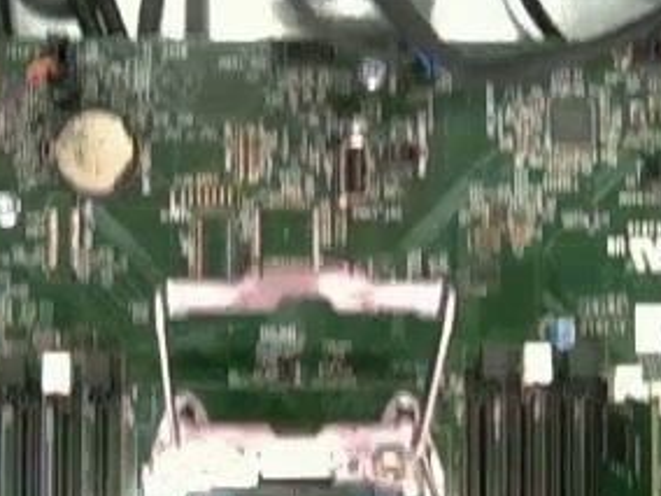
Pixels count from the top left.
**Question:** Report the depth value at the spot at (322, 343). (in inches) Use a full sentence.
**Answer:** The spot at (322, 343) sits 9.4 inches from the camera.

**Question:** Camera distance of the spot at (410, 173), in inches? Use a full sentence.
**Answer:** The camera is separated from the spot at (410, 173) by 9.5 inches.

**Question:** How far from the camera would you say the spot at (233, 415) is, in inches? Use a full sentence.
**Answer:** The camera's distance to the spot at (233, 415) comes out to 9.3 inches.

